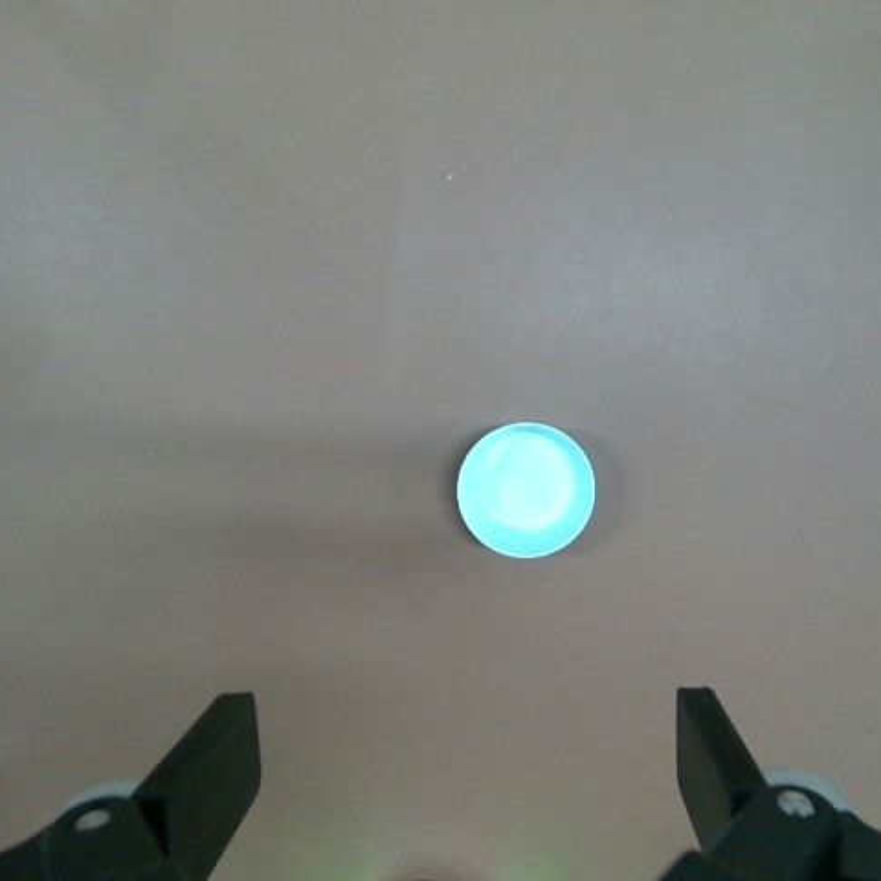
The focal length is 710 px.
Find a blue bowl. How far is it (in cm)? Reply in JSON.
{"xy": [524, 481], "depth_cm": 65.0}
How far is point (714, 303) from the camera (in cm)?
63.7
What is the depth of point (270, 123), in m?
0.620
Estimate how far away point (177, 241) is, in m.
0.635
